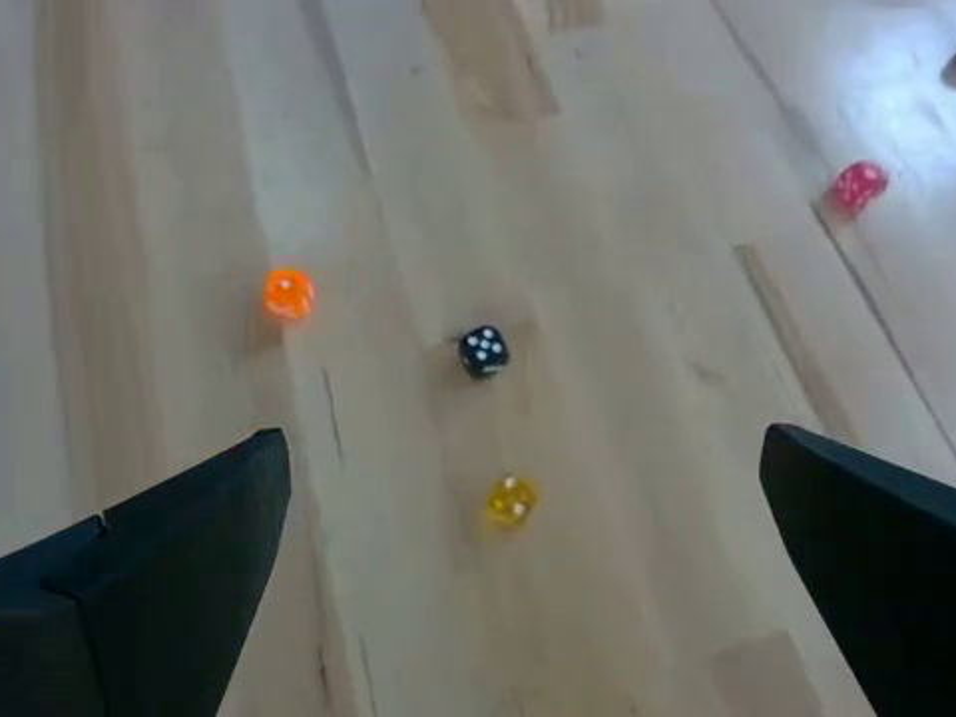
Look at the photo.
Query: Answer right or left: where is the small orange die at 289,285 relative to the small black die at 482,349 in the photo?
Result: Left.
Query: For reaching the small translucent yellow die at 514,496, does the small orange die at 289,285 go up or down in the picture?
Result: Down.
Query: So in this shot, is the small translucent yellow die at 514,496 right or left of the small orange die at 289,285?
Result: Right.
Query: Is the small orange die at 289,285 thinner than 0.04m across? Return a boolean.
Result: True
